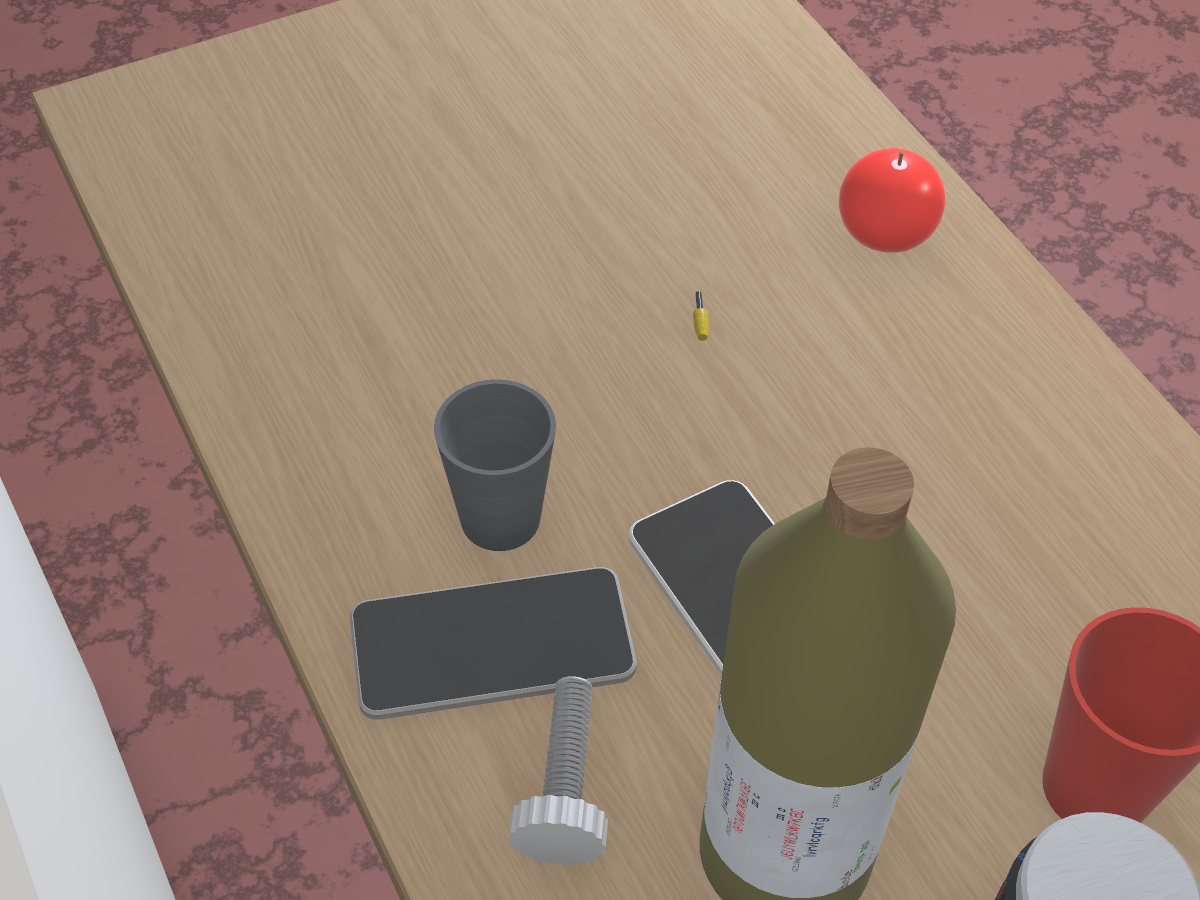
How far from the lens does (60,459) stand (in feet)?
6.41

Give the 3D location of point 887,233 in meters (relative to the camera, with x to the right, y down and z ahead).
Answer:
(0.183, -0.138, 1.073)

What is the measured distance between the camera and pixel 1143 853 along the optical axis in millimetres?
731

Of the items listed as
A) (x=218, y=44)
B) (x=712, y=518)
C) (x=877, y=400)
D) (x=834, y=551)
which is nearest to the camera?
(x=834, y=551)

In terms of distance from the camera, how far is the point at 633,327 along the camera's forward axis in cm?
106.8

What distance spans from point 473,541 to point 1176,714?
0.39 meters

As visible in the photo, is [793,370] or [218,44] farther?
[218,44]

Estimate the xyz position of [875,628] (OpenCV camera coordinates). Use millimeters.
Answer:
(103, 67, 632)

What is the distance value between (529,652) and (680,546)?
0.358 feet

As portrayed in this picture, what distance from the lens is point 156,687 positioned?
1.77 meters

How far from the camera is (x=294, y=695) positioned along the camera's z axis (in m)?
1.77

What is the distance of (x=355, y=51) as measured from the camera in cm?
122.9

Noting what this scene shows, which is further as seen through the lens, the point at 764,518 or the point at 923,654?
the point at 764,518

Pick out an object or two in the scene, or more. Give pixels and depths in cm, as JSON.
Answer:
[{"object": "cup", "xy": [496, 442], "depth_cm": 96.0}, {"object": "bottle", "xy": [823, 689], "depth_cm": 64.4}]

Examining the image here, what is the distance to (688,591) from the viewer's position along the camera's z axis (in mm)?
938

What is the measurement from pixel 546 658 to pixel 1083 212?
1.53m

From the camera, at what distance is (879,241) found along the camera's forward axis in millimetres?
1081

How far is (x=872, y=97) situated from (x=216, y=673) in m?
0.96
